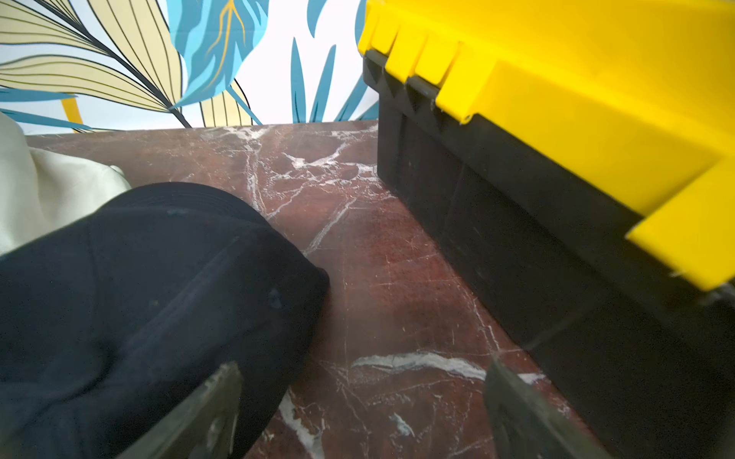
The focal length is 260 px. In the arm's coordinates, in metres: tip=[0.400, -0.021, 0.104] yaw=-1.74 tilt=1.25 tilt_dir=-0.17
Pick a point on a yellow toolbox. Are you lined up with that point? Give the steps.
Yellow toolbox: at (557, 119)
Going straight down, the gripper lands at: (360, 425)
Offset right in the image ≈ 0.076 m
Offset up in the image ≈ 0.068 m
Image right, in the arm's axes = (cos(yaw), sin(yaw)) = (cos(-1.74), sin(-1.74)) = (-0.168, -0.986)
Image up, in the arm's axes = (-sin(yaw), cos(yaw)) = (0.986, -0.168)
Move = offset right × image right + offset up × image up = 0.076 × (-0.168, -0.986) + 0.068 × (0.986, -0.168) = (0.054, -0.086) m
Goal = tip + move = (0.400, -0.021) + (0.054, -0.086) = (0.454, -0.107) m
Distance to move = √(0.054² + (-0.086)²) = 0.102 m
Lined up (within 0.02 m)? 0.102 ≥ 0.02, so no
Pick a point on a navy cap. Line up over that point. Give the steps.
Navy cap: at (139, 298)
Going straight down, the gripper lands at: (360, 425)
Offset right in the image ≈ -0.083 m
Offset up in the image ≈ 0.017 m
Image right, in the arm's axes = (cos(yaw), sin(yaw)) = (cos(-1.74), sin(-1.74)) = (-0.168, -0.986)
Image up, in the arm's axes = (-sin(yaw), cos(yaw)) = (0.986, -0.168)
Move = offset right × image right + offset up × image up = -0.083 × (-0.168, -0.986) + 0.017 × (0.986, -0.168) = (0.031, 0.079) m
Goal = tip + move = (0.400, -0.021) + (0.031, 0.079) = (0.431, 0.058) m
Distance to move = √(0.031² + 0.079²) = 0.085 m
Lined up to begin with (within 0.02 m)? 0.085 ≥ 0.02, so no
